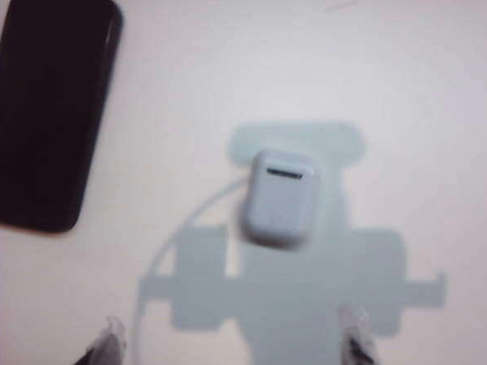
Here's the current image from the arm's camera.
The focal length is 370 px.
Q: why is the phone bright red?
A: It isn't red, it's black.
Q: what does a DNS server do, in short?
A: Translates domain names into IP addresses.
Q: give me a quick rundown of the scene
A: A small, pale rounded case with a dark slot near its top sits mid-frame on a plain light surface, with part of a dark phone at the upper left. A bluish shadow, likely from the gripper, falls across the surface around the case. Two blurry gripper tips show at the bottom edge.
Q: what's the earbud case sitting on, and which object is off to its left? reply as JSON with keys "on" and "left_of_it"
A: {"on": "white surface", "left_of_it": "phone"}
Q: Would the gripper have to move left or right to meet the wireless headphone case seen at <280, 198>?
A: right
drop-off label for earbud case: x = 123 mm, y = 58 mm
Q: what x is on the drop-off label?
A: 123 mm
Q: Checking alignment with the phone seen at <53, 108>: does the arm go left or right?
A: left
